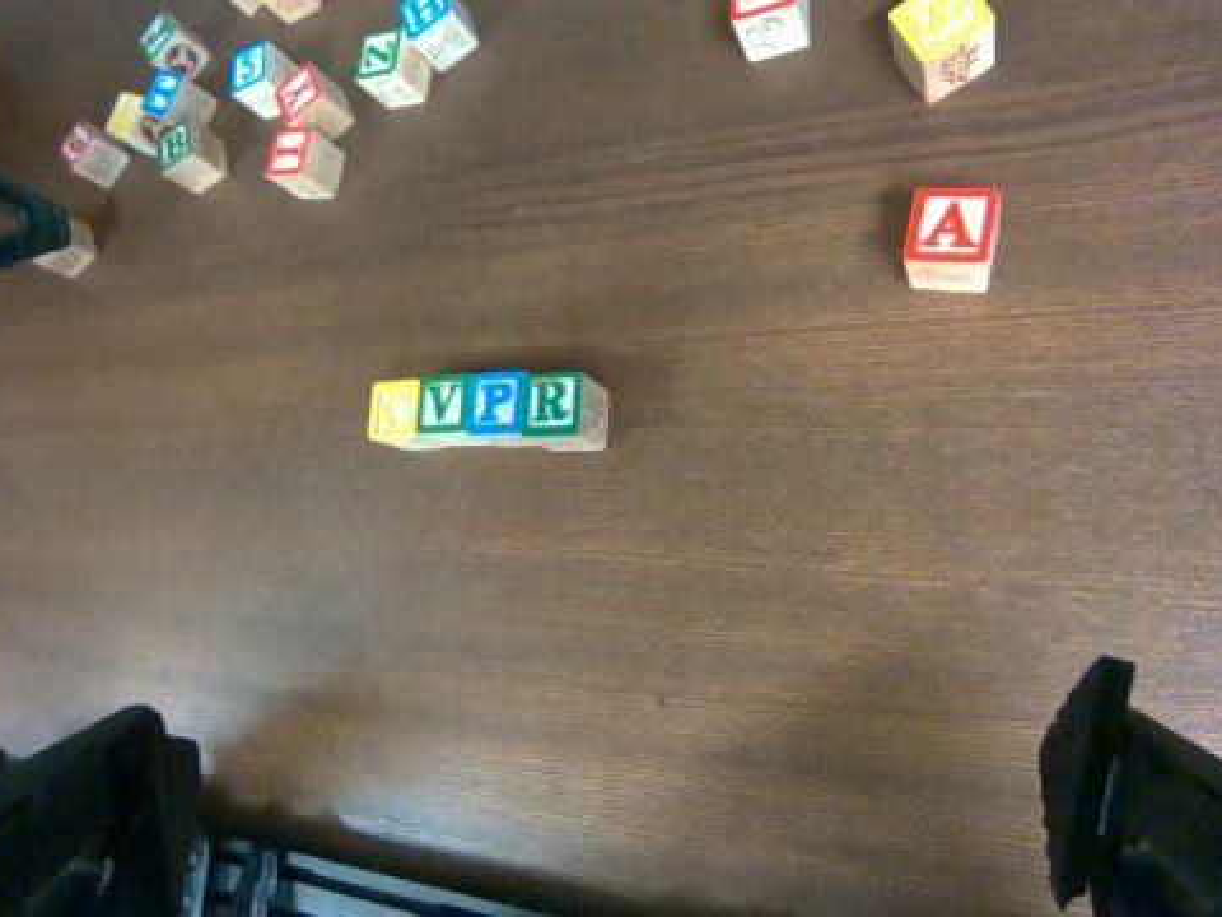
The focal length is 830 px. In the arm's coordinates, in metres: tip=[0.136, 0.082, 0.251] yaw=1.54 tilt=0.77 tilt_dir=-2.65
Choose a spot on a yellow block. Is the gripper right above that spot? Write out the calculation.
Yellow block: at (393, 408)
Where the gripper would land: (866, 674)
Error right in the picture: about -0.218 m
Error up in the picture: about 0.126 m
Picture right, in the arm's axes = (cos(yaw), sin(yaw)) = (cos(1.54), sin(1.54)) = (0.031, 1.000)
Picture up, in the arm's axes = (-sin(yaw), cos(yaw)) = (-1.000, 0.031)
Move = error right * picture right + error up * picture up = -0.218 * (0.031, 1.000) + 0.126 * (-1.000, 0.031) = (-0.133, -0.214) m
Goal = tip + move = (0.136, 0.082) + (-0.133, -0.214) = (0.003, -0.132) m
Length of the move = sqrt((-0.133)^2 + (-0.214)^2) = 0.252 m
Lined up (within 0.02 m)? 0.252 >= 0.02, so no
